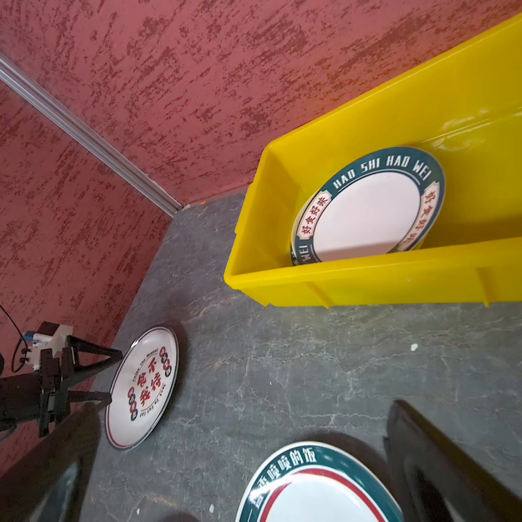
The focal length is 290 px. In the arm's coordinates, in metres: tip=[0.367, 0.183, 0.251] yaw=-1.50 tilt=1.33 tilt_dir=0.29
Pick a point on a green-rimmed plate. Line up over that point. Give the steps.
Green-rimmed plate: at (311, 483)
Going straight down, the gripper lands at: (443, 509)
Offset right in the picture ≈ -0.103 m
Offset up in the picture ≈ 0.023 m
Picture right, in the arm's axes = (cos(yaw), sin(yaw)) = (cos(-1.50), sin(-1.50)) = (0.071, -0.997)
Picture up, in the arm's axes = (-sin(yaw), cos(yaw)) = (0.997, 0.071)
Move = offset right × picture right + offset up × picture up = -0.103 × (0.071, -0.997) + 0.023 × (0.997, 0.071) = (0.016, 0.104) m
Target = tip + move = (0.367, 0.183) + (0.016, 0.104) = (0.383, 0.287) m
Length of the move = √(0.016² + 0.104²) = 0.105 m
Lined up before the move (within 0.02 m)? 0.105 ≥ 0.02, so no
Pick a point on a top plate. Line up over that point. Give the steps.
Top plate: at (372, 212)
Going straight down, the gripper lands at: (443, 509)
Offset right in the picture ≈ 0.048 m, after correcting for the viewing angle (in raw pixels, the point is left of the landing spot)
Offset up in the picture ≈ 0.248 m
Picture right, in the arm's axes = (cos(yaw), sin(yaw)) = (cos(-1.50), sin(-1.50)) = (0.071, -0.997)
Picture up, in the arm's axes = (-sin(yaw), cos(yaw)) = (0.997, 0.071)
Move = offset right × picture right + offset up × picture up = 0.048 × (0.071, -0.997) + 0.248 × (0.997, 0.071) = (0.251, -0.030) m
Target = tip + move = (0.367, 0.183) + (0.251, -0.030) = (0.618, 0.153) m
Length of the move = √(0.251² + (-0.030)²) = 0.253 m
Lined up before the move (within 0.02 m)? 0.253 ≥ 0.02, so no
